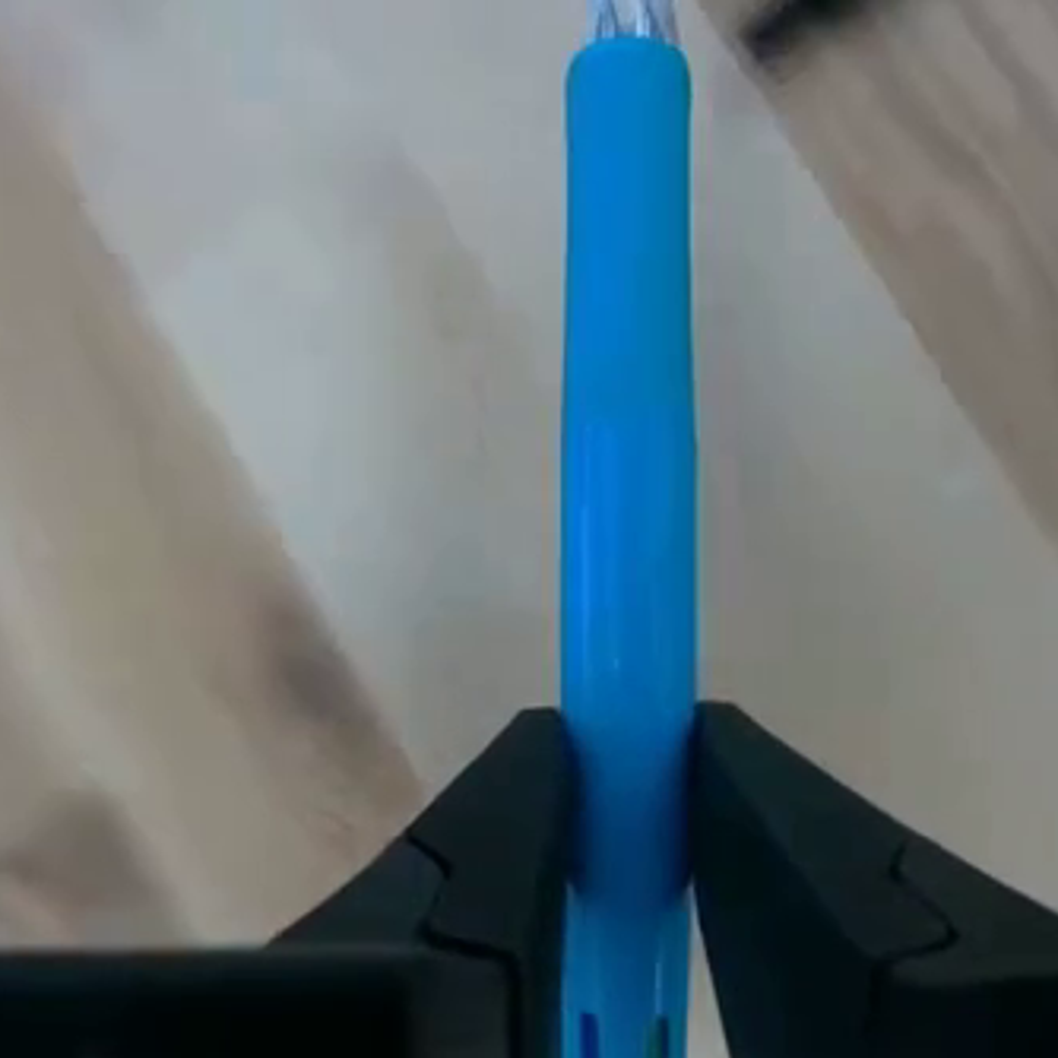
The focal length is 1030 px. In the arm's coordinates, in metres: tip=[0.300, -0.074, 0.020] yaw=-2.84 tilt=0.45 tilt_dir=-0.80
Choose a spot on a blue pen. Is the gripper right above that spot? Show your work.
Blue pen: at (631, 422)
Where the gripper would land: (637, 760)
Gap right in the picture ≈ 0.001 m
Gap up in the picture ≈ 0.033 m
Picture right, in the arm's axes = (cos(yaw), sin(yaw)) = (cos(-2.84), sin(-2.84)) = (-0.955, -0.297)
Picture up, in the arm's axes = (-sin(yaw), cos(yaw)) = (0.297, -0.955)
Move = gap right × picture right + gap up × picture up = 0.001 × (-0.955, -0.297) + 0.033 × (0.297, -0.955) = (0.009, -0.032) m
Target = tip + move = (0.300, -0.074) + (0.009, -0.032) = (0.309, -0.106) m
Distance to move = √(0.009² + (-0.032)²) = 0.033 m
Lined up (within 0.02 m)? 0.033 ≥ 0.02, so no
